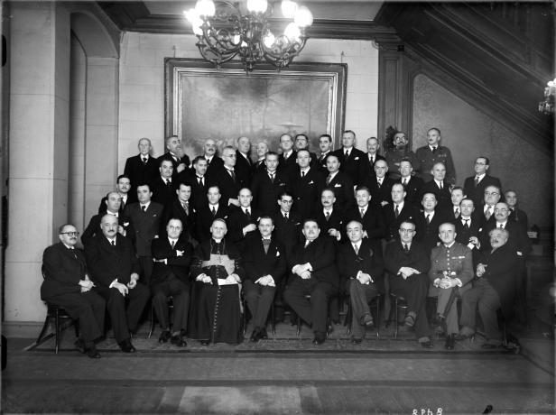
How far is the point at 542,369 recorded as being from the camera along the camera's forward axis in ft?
14.3

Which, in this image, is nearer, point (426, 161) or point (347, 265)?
point (347, 265)

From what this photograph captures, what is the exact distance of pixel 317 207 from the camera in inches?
237

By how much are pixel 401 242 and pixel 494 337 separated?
123 centimetres

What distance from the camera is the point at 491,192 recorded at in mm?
5789

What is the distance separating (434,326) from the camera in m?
5.38

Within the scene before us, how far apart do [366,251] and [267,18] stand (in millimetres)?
2448

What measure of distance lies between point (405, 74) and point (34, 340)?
5.99 m

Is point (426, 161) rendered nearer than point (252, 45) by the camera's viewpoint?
No

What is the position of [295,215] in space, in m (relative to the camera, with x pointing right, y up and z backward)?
(0.19, -0.08, -5.86)

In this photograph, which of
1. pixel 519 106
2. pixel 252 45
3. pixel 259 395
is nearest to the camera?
pixel 259 395

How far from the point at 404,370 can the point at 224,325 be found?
169cm

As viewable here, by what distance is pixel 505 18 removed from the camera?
560 cm

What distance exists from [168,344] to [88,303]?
2.66 ft

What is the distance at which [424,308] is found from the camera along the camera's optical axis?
16.6 ft

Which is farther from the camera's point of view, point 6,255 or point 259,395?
point 6,255

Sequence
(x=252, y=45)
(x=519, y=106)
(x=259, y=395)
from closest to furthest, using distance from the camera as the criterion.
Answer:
1. (x=259, y=395)
2. (x=252, y=45)
3. (x=519, y=106)

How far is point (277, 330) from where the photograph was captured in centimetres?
545

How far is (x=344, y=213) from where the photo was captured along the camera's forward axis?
594cm

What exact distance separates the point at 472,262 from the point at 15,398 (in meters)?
4.17

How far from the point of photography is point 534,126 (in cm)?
720

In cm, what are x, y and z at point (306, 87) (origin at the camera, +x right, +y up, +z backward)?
(42, 176, -792)

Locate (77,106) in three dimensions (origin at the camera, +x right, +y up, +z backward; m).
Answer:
(-2.86, 1.45, -7.66)
